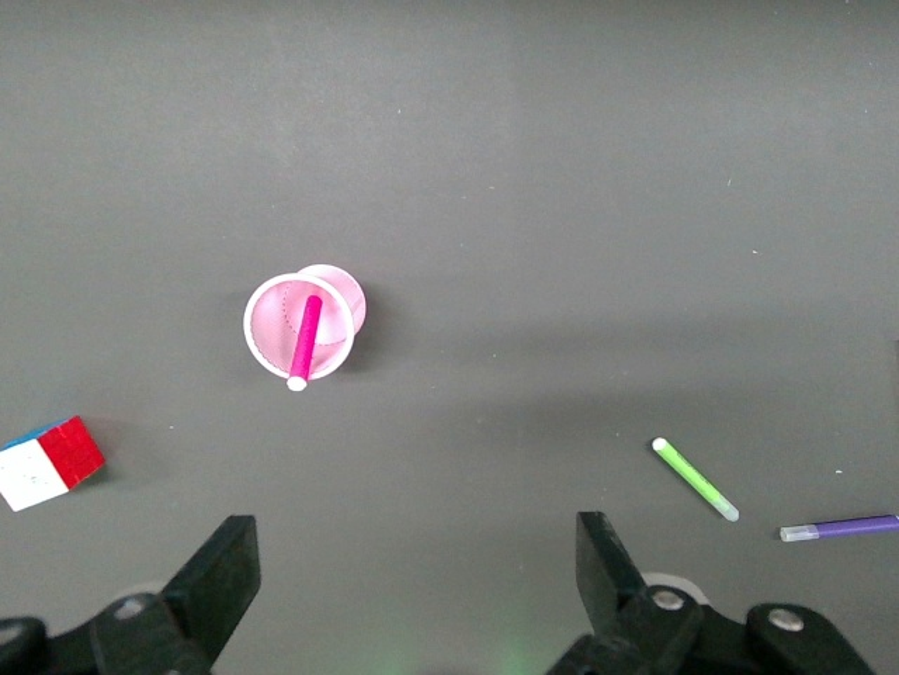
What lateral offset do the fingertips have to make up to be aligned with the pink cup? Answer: left: 15.6 centimeters
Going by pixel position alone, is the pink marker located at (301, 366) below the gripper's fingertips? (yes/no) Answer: no
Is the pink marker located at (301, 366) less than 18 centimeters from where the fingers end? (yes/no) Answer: no
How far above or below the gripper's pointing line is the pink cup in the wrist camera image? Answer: up: 5.7 centimeters
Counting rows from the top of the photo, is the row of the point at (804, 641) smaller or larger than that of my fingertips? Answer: larger
